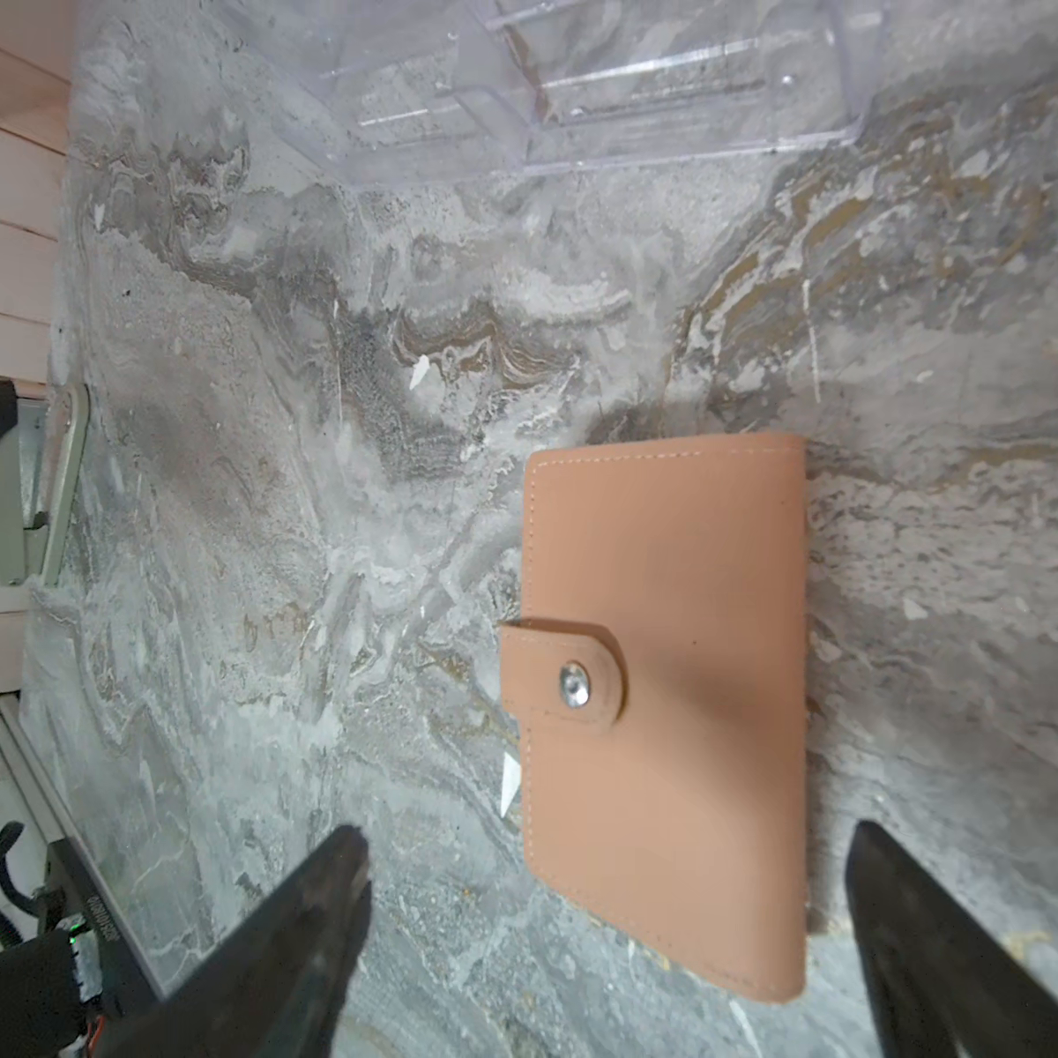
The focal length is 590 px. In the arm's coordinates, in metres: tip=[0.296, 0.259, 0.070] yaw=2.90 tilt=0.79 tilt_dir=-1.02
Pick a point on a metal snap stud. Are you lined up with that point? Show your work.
Metal snap stud: pixel (576, 681)
Spot straight below the gripper: (697, 786)
Error right in the image ≈ -0.030 m
Error up in the image ≈ 0.017 m
Image right, in the arm's axes = (cos(yaw), sin(yaw)) = (cos(2.90), sin(2.90)) = (-0.971, 0.239)
Image up, in the arm's axes = (-sin(yaw), cos(yaw)) = (-0.239, -0.971)
Move = error right × image right + error up × image up = -0.030 × (-0.971, 0.239) + 0.017 × (-0.239, -0.971) = (0.025, -0.024) m
New position = tip + move = (0.296, 0.259) + (0.025, -0.024) = (0.321, 0.235) m
Length of the move = √(0.025² + (-0.024)²) = 0.035 m
Lined up (within 0.02 m)? 0.035 ≥ 0.02, so no
